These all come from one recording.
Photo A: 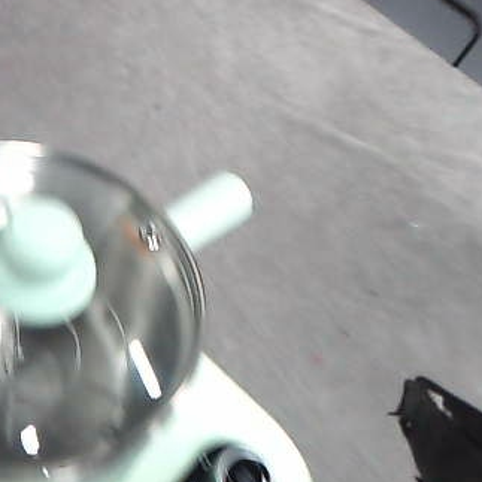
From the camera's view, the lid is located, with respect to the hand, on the left.
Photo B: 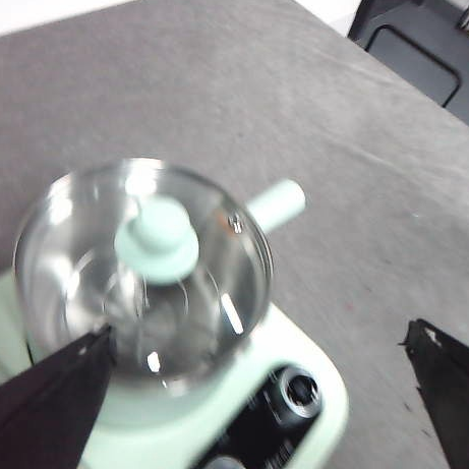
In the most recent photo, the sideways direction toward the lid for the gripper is left.
